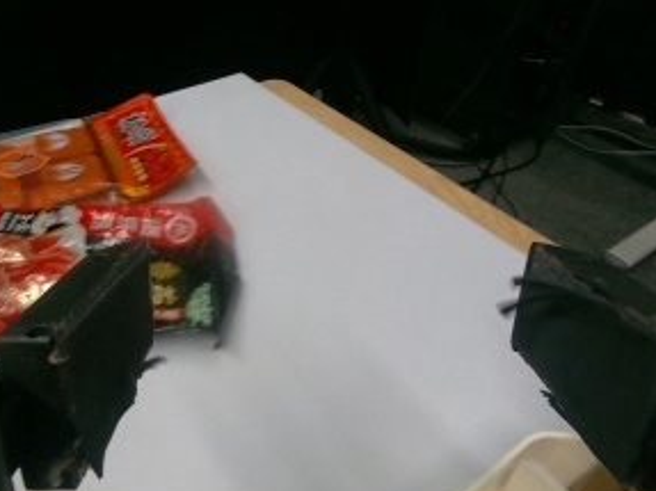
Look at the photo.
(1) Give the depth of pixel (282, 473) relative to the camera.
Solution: Pixel (282, 473) is at a depth of 29.4 cm.
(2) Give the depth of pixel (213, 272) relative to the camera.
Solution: Pixel (213, 272) is at a depth of 37.0 cm.
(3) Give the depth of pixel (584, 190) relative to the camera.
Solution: Pixel (584, 190) is at a depth of 166.6 cm.
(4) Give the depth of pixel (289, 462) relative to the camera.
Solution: Pixel (289, 462) is at a depth of 30.0 cm.
